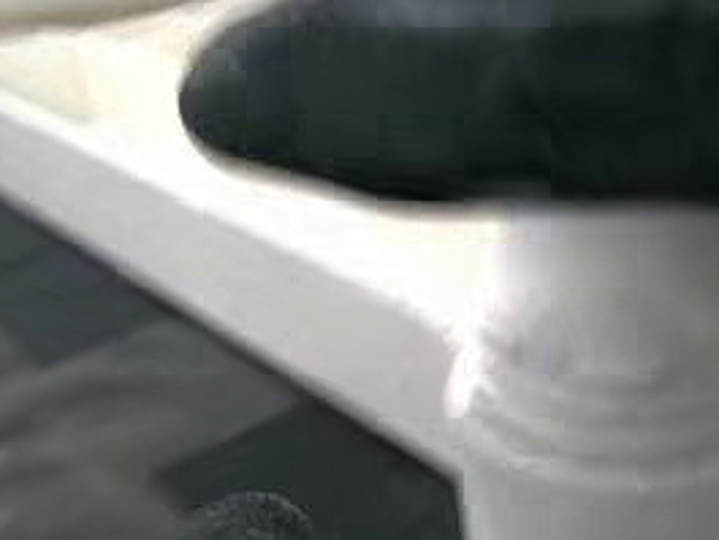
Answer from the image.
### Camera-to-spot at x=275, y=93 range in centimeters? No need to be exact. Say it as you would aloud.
twelve centimetres

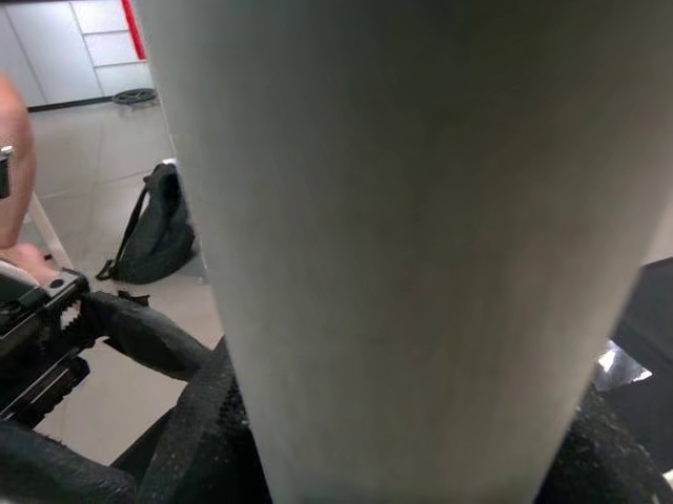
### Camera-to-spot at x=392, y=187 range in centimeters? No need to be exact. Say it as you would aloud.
four centimetres

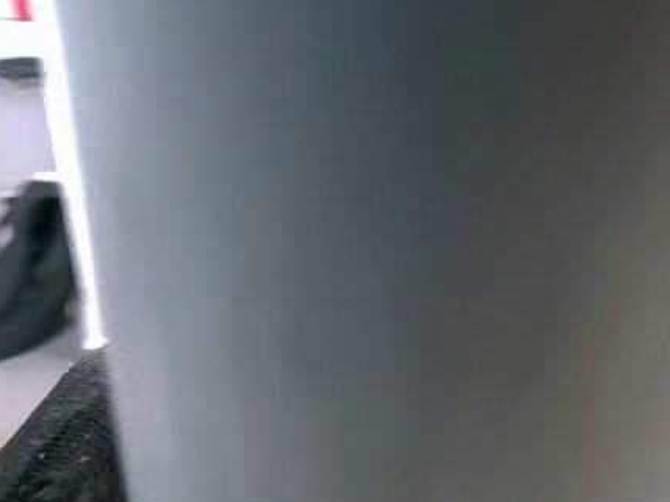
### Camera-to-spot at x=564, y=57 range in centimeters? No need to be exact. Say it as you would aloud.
four centimetres

